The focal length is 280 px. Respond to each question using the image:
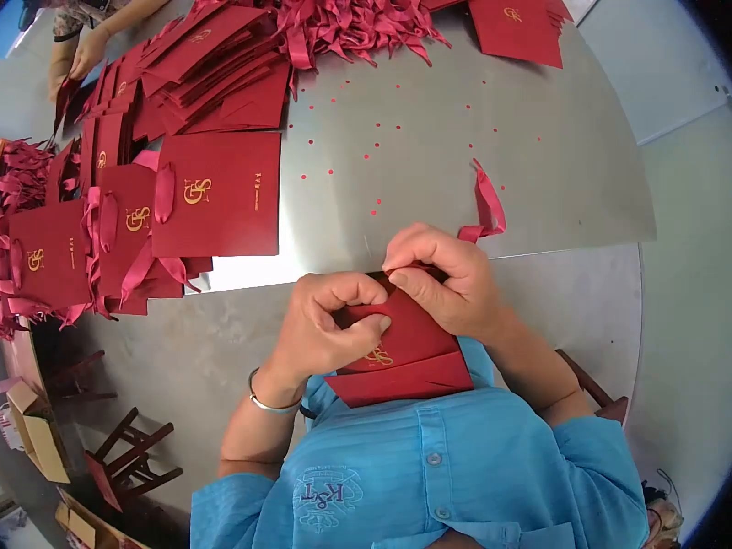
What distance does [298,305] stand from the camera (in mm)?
202

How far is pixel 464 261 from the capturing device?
0.196 metres

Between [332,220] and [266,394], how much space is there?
0.184 metres

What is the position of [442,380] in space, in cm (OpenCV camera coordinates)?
(7.4, 9.9, 24.7)

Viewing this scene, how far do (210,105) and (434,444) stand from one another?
407 mm

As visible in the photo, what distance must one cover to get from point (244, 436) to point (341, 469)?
5.19 inches

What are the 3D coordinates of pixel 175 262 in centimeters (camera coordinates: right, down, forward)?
(-20.3, -1.3, 25.1)

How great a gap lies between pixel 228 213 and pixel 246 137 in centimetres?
8.9

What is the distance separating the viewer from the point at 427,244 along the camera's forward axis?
196 millimetres

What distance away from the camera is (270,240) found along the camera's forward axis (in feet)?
0.919

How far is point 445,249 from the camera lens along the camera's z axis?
195mm

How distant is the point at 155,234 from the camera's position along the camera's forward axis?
0.753 ft

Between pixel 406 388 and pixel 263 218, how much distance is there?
0.226 meters

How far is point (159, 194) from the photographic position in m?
0.223

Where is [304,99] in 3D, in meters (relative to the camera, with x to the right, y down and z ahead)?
(-0.070, -0.211, 0.286)

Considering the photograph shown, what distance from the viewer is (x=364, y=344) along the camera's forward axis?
0.621ft

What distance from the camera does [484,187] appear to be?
0.283 metres
